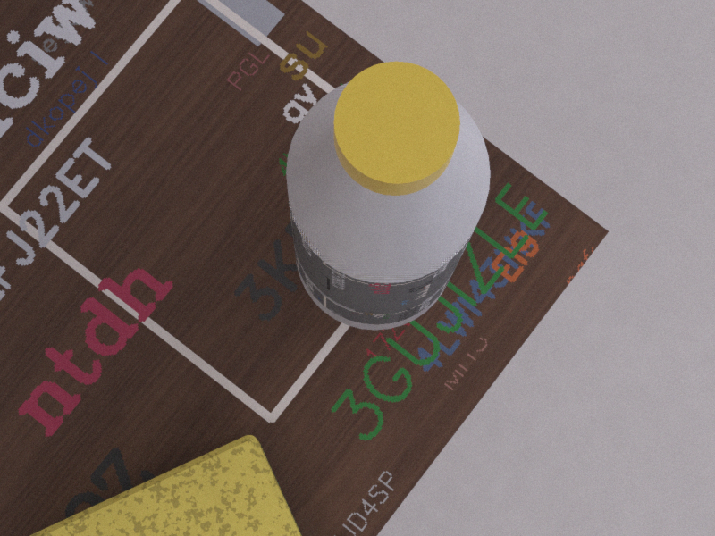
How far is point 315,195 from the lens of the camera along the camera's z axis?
15.36 inches

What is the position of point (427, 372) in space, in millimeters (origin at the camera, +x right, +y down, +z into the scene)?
(24, 36, 516)

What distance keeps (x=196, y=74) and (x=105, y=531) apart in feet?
0.54

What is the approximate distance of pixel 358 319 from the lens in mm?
495

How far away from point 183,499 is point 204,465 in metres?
0.01

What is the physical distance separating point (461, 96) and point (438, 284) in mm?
993

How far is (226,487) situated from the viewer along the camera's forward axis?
0.48 m

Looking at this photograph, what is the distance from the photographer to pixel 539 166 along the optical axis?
4.672 ft

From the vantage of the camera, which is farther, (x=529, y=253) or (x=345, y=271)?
(x=529, y=253)

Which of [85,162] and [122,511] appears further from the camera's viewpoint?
[85,162]

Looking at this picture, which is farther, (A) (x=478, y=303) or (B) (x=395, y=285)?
(A) (x=478, y=303)

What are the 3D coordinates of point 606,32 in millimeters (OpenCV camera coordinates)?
(241, -228, 1448)

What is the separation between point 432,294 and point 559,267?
6.8cm

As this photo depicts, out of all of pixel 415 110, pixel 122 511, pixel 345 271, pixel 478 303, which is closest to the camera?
pixel 415 110

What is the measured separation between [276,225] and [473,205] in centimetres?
14.0

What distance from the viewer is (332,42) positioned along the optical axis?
1.756 ft

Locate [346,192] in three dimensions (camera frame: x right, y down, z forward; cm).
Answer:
(-0.3, -1.9, 37.7)

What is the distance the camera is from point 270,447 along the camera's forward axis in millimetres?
510

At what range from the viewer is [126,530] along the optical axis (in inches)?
18.79

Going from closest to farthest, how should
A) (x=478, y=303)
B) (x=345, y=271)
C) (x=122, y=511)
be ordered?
1. (x=345, y=271)
2. (x=122, y=511)
3. (x=478, y=303)

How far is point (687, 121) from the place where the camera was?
4.706 feet

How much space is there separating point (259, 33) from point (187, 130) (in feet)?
0.14

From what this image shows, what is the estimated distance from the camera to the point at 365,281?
1.371 ft
